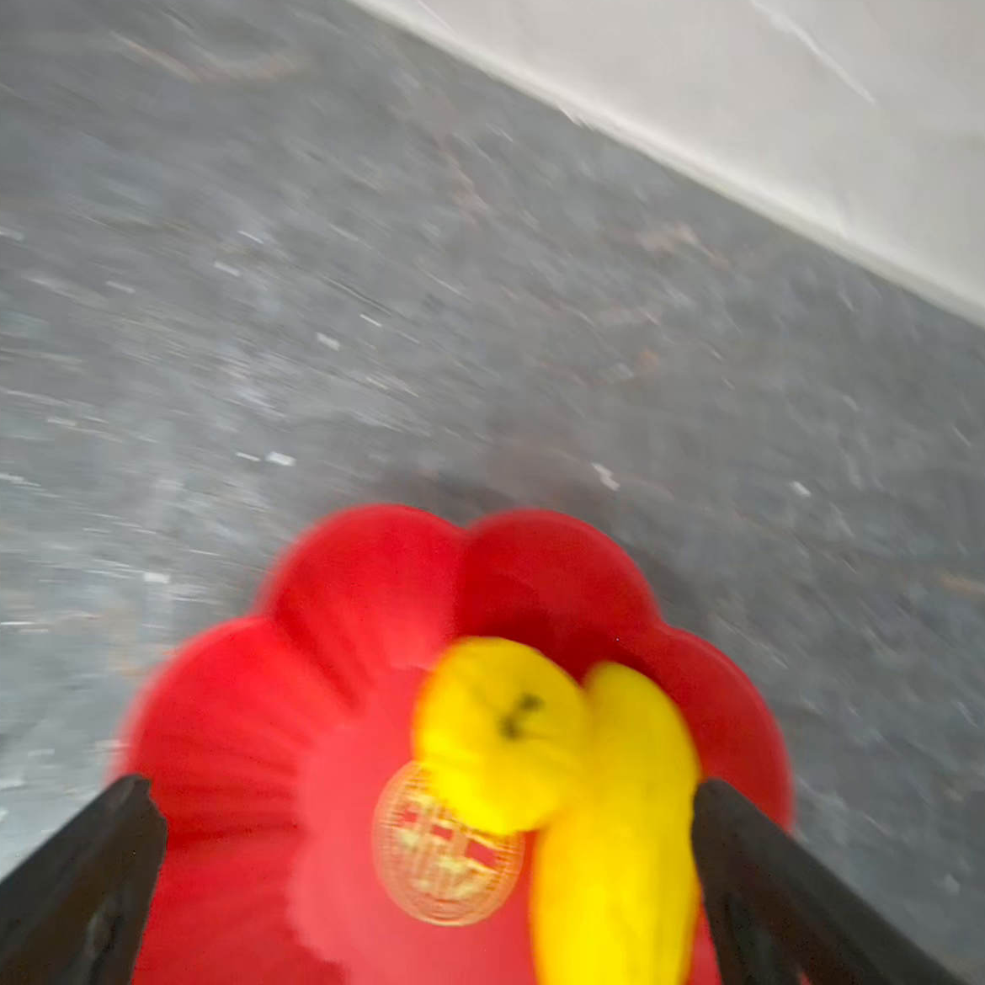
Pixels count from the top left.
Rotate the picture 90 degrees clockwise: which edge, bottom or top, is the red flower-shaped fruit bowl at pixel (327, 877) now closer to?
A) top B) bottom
A
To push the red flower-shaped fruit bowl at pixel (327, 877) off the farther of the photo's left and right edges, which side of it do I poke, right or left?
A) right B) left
B
